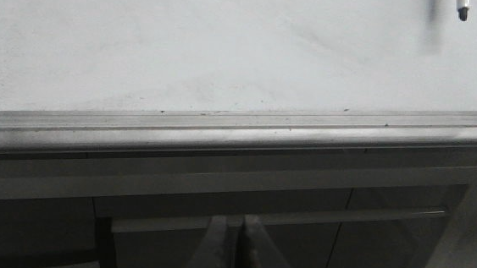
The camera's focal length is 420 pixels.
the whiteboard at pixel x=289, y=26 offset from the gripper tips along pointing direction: 0.15 m.
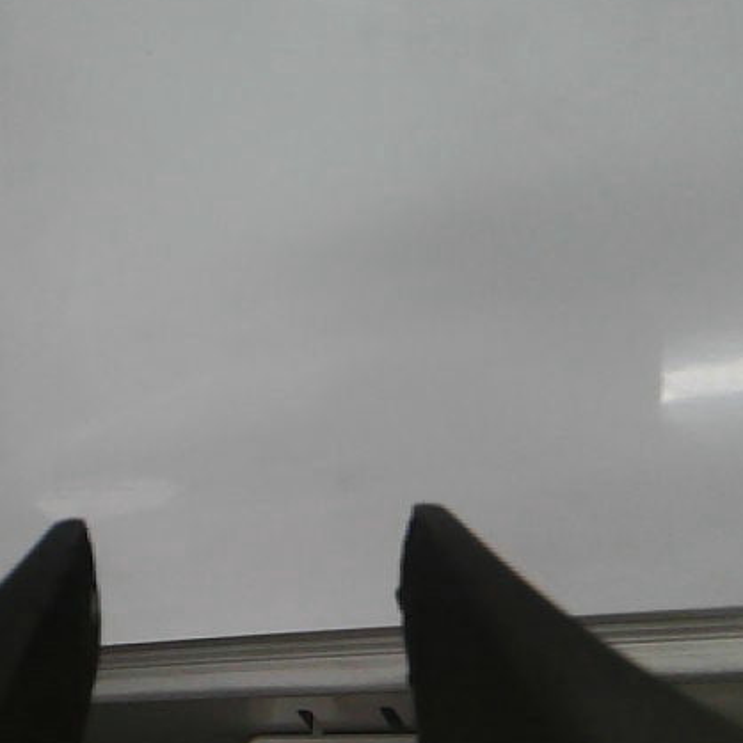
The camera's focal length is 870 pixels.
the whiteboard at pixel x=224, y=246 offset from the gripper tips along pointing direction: 0.21 m.
